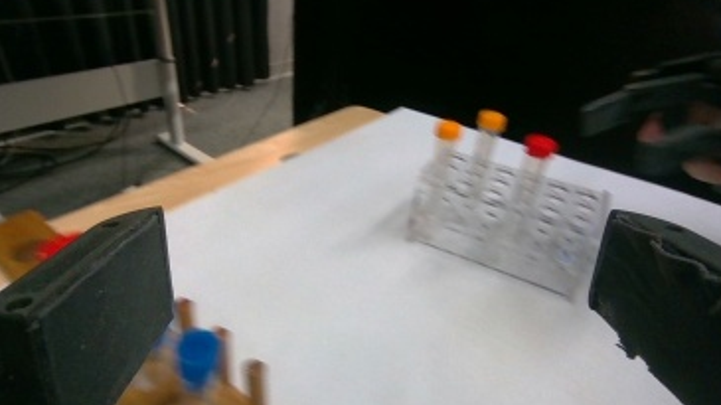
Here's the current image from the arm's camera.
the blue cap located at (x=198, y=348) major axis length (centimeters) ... 2.1
